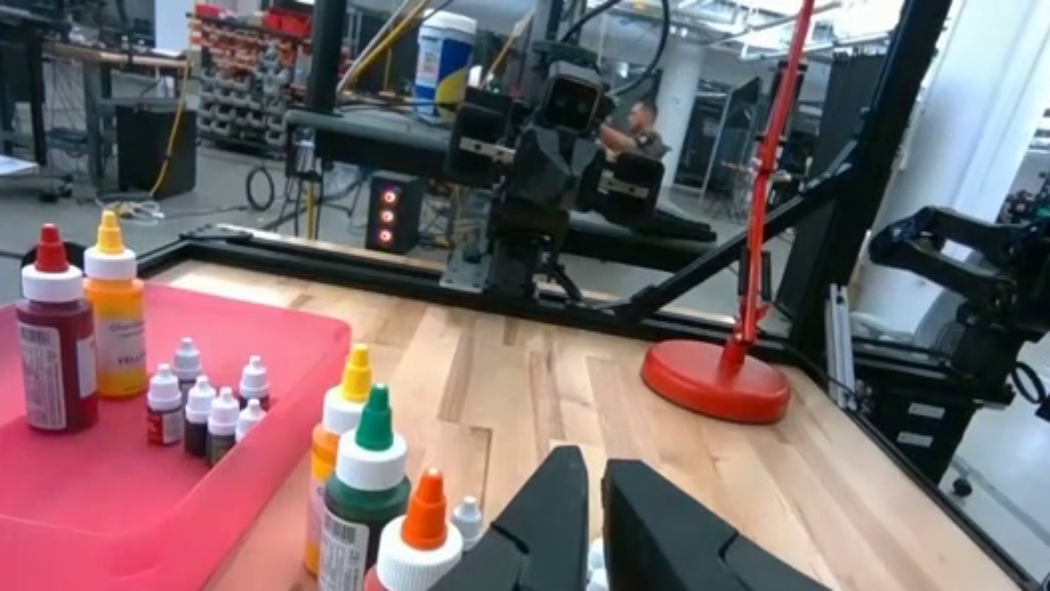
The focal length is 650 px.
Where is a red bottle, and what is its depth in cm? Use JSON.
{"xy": [54, 316], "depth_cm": 36.5}
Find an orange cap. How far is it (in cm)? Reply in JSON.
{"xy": [424, 536], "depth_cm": 21.2}
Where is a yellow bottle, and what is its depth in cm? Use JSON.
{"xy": [112, 286], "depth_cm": 40.8}
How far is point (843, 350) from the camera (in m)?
0.708
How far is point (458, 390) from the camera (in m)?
0.550
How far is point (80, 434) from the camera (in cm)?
40.0
